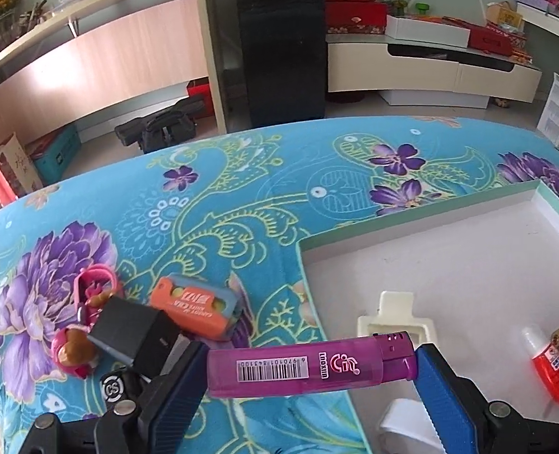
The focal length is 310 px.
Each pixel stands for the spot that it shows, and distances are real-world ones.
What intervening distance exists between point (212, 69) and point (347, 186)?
73.3 cm

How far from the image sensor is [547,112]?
1.143 meters

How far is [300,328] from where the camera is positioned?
0.211 metres

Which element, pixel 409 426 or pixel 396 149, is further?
pixel 396 149

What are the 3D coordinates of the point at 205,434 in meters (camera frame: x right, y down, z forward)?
(-0.052, 0.132, 0.163)

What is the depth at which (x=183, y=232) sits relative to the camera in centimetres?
28.5

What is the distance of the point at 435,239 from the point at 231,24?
1.367 metres

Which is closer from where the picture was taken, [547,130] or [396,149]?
[396,149]

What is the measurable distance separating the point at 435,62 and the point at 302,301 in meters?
1.391

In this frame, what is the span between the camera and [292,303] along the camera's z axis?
0.226 m

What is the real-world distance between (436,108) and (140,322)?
1.622m

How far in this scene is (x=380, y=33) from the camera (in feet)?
3.890

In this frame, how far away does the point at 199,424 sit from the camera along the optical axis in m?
0.168

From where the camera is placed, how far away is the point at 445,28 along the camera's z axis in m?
1.057

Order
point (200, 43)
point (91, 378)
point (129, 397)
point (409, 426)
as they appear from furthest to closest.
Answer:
point (200, 43) → point (91, 378) → point (129, 397) → point (409, 426)

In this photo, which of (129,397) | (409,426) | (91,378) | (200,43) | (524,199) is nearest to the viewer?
(409,426)

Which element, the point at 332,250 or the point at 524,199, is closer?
the point at 332,250

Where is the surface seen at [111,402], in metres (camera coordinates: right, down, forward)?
(-0.114, 0.109, 0.155)

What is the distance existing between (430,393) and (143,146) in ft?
4.258

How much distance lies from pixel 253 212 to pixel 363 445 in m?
0.217

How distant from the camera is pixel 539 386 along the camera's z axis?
0.142 m

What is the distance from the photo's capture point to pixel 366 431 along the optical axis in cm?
15.2

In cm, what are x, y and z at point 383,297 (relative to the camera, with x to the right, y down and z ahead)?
(6.6, 4.4, 18.3)
